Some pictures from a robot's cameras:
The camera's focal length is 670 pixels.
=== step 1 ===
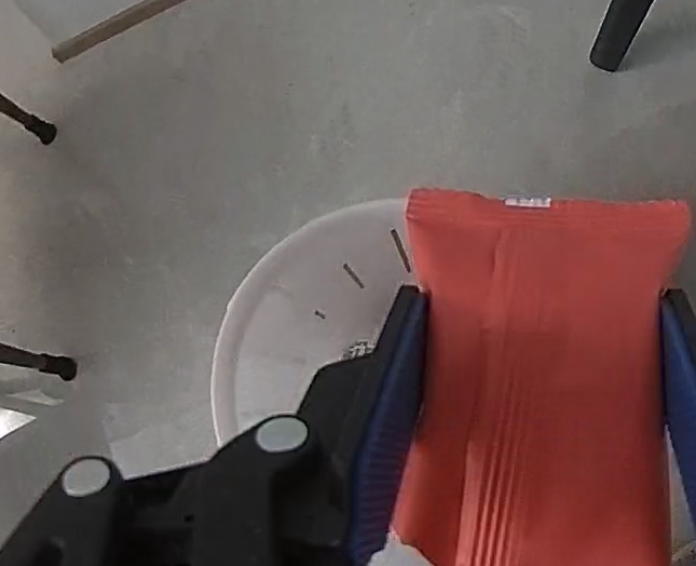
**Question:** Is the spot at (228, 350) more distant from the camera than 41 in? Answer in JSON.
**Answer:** {"result": false}

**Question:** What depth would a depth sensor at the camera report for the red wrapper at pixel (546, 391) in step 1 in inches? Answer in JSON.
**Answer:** {"result_in": 4.2}

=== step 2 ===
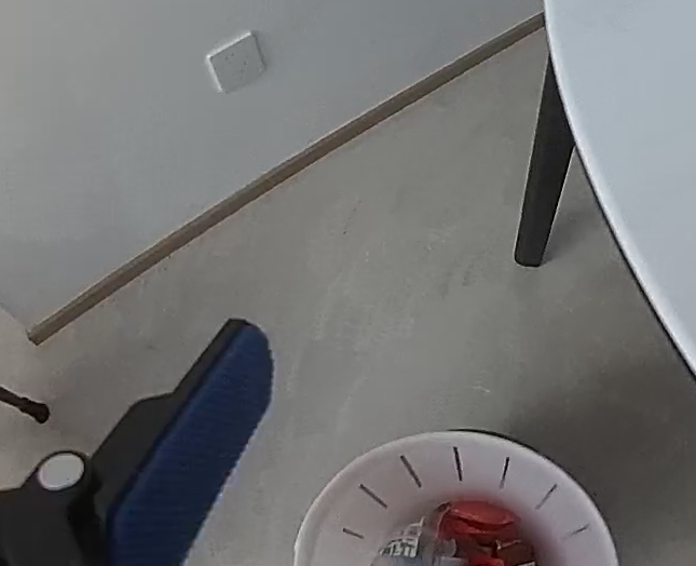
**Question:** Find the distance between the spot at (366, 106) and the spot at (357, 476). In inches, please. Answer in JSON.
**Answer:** {"result_in": 36.4}

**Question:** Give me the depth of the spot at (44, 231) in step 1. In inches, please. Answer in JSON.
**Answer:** {"result_in": 43.6}

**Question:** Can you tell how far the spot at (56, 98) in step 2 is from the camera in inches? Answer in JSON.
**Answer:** {"result_in": 36.6}

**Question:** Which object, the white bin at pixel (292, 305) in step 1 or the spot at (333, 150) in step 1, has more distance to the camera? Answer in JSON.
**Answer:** {"result": "spot at (333, 150) in step 1"}

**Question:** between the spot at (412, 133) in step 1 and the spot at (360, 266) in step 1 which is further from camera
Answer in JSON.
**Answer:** {"result": "spot at (412, 133) in step 1"}

